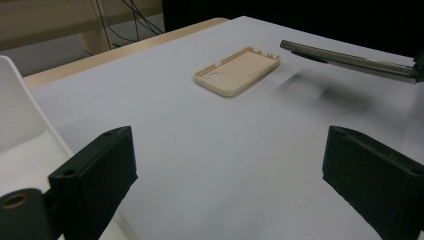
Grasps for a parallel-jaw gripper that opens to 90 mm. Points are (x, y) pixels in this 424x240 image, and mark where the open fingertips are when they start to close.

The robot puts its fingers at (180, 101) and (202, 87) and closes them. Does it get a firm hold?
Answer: No

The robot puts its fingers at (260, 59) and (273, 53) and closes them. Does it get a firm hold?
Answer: Yes

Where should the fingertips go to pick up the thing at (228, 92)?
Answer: [[251, 75], [264, 79]]

